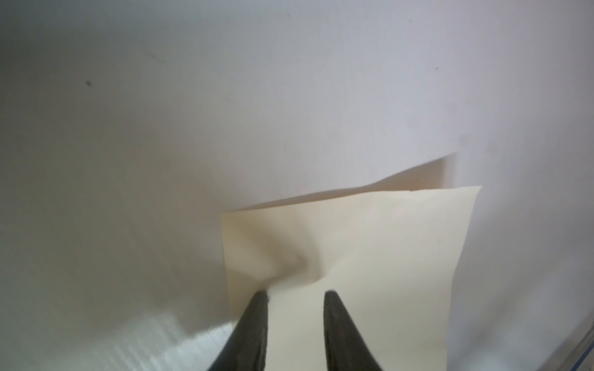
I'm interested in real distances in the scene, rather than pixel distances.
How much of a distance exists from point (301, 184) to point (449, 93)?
0.095m

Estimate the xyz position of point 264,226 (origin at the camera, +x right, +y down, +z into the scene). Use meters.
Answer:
(-0.013, 0.017, 0.088)

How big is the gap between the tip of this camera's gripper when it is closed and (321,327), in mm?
31

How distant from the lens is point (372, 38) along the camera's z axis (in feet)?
0.290

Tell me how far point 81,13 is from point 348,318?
0.118 m

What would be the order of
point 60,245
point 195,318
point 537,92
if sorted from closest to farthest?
1. point 60,245
2. point 195,318
3. point 537,92

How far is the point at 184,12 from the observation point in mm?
63

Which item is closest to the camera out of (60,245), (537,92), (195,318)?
(60,245)

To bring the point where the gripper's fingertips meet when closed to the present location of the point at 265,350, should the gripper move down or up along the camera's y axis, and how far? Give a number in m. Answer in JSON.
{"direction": "down", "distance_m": 0.020}

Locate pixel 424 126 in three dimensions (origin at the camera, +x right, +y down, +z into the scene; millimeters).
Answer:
(68, -28, 110)

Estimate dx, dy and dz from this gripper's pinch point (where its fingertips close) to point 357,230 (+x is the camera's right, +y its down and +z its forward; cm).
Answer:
(3.2, -2.8, 1.2)

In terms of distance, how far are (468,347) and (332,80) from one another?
0.247 m

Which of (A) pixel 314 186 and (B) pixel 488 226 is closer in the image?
(A) pixel 314 186

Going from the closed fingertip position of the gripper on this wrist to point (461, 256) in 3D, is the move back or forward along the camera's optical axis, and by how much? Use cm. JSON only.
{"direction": "forward", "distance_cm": 5.3}

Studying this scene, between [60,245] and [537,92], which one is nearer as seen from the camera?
[60,245]

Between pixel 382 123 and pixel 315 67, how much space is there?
41 millimetres

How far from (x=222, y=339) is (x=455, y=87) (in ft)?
0.546

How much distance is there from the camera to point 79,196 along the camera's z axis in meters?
0.063

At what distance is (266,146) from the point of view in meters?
0.081

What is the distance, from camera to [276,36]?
74 mm

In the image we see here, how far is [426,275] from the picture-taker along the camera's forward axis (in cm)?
13.7

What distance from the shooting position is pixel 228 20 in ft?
0.222

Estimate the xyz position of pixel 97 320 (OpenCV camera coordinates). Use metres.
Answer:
(-0.069, 0.044, 0.072)

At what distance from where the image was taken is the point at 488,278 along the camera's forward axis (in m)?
0.173

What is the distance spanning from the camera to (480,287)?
0.171m

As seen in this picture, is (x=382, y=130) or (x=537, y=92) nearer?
(x=382, y=130)

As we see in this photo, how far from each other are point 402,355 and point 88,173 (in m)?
0.198
